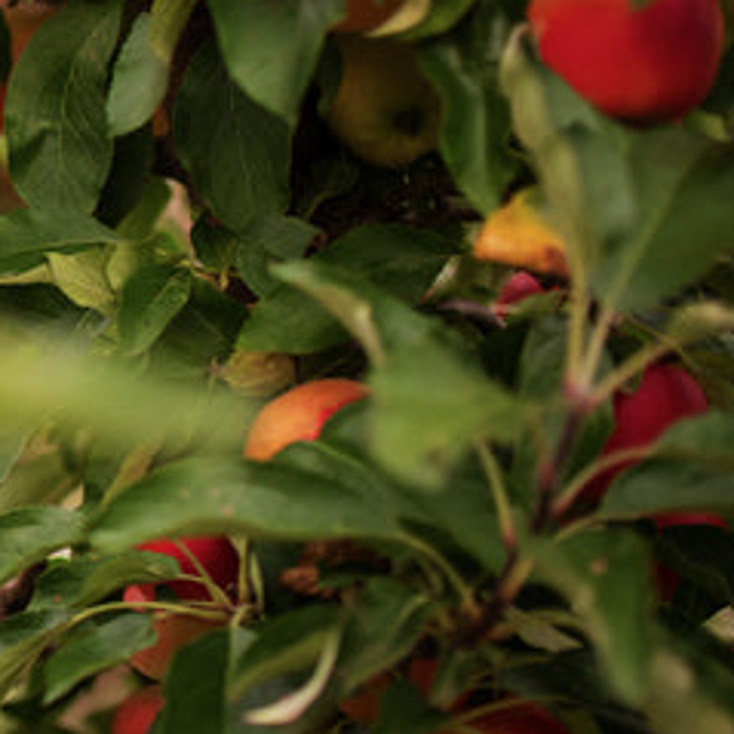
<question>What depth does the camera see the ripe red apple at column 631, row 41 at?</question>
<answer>around 73.9 cm</answer>
